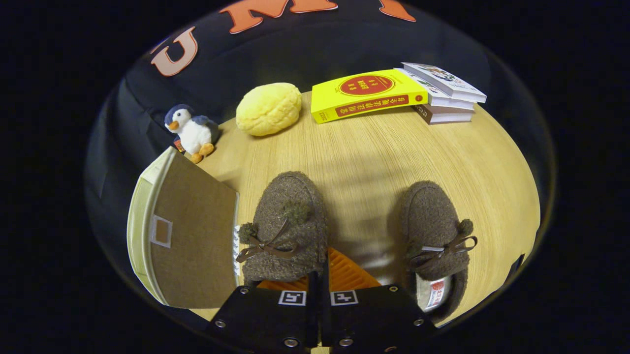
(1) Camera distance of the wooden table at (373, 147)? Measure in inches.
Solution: 11.2
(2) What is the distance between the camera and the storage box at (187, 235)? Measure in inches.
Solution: 5.8
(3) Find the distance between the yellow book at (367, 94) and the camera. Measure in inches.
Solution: 11.4
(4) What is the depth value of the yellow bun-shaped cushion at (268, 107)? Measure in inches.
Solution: 11.7
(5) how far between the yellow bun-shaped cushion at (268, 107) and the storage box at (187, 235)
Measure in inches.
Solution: 12.1
